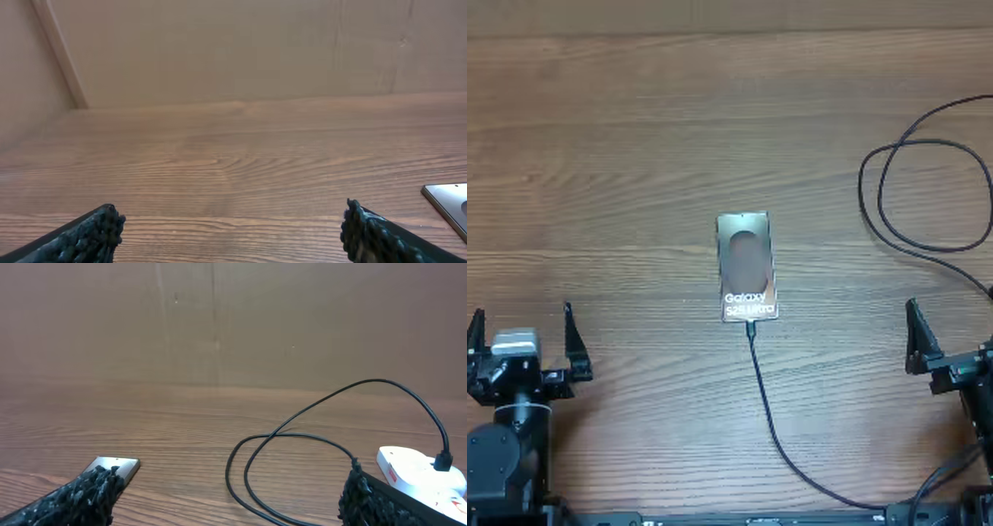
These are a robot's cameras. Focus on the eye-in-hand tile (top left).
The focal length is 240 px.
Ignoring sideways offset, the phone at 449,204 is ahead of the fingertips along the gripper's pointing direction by 14.2 centimetres.
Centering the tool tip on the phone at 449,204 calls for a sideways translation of 25.5 centimetres to the right.
